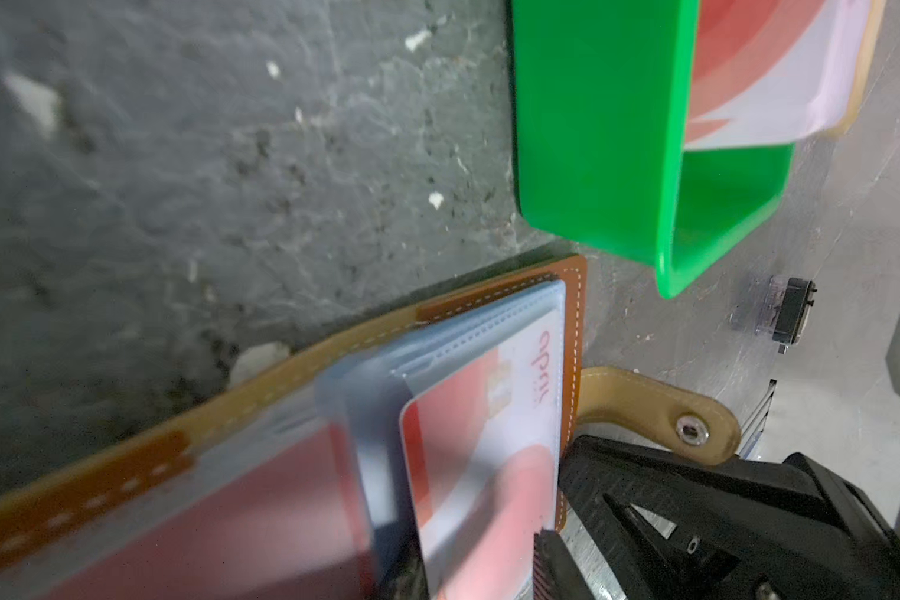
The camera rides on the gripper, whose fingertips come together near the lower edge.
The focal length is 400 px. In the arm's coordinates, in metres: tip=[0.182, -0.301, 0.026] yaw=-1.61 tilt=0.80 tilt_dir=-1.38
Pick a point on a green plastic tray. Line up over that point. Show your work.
Green plastic tray: at (604, 57)
Going straight down, the gripper lands at: (466, 553)
Error right in the image ≈ 0.016 m
Error up in the image ≈ 0.099 m
Image right, in the arm's axes = (cos(yaw), sin(yaw)) = (cos(-1.61), sin(-1.61)) = (-0.039, -0.999)
Image up, in the arm's axes = (-sin(yaw), cos(yaw)) = (0.999, -0.039)
Move = error right × image right + error up × image up = 0.016 × (-0.039, -0.999) + 0.099 × (0.999, -0.039) = (0.098, -0.020) m
Target = tip + move = (0.182, -0.301) + (0.098, -0.020) = (0.280, -0.321) m
Distance to move = √(0.098² + (-0.020)²) = 0.100 m
Lined up before the move (within 0.02 m)? 0.100 ≥ 0.02, so no
